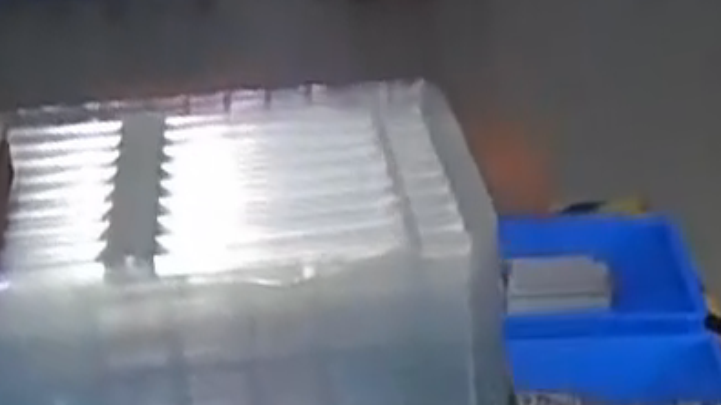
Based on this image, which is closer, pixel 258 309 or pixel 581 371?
pixel 258 309

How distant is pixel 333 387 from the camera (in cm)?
51.8

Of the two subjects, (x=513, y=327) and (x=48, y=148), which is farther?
(x=513, y=327)

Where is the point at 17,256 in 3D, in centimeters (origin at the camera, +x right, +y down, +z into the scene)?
(-13.1, 2.1, 50.6)

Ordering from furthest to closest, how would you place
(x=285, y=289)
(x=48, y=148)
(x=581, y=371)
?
(x=581, y=371)
(x=48, y=148)
(x=285, y=289)

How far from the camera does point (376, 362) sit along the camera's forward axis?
1.690ft

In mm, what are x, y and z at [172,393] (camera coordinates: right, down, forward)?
(-72, 73, 510)

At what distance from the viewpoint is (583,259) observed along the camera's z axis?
189.7 cm

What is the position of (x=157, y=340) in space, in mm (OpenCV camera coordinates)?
(-76, 52, 498)

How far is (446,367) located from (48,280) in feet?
0.510

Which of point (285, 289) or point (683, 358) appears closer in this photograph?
point (285, 289)

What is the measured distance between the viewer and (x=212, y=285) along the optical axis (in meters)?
0.496

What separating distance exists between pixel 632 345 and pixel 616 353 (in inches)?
0.95

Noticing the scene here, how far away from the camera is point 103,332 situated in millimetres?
498

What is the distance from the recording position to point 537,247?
1910mm

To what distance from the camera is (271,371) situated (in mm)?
512

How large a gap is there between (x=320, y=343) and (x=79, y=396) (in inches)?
3.70

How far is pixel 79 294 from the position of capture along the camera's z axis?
49.6 cm

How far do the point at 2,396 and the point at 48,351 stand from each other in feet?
0.091

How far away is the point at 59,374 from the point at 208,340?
0.059 metres

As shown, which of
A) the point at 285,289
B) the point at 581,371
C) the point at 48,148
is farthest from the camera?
the point at 581,371

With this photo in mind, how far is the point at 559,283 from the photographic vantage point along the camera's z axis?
1.881 m

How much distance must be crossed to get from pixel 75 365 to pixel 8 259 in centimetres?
4.8
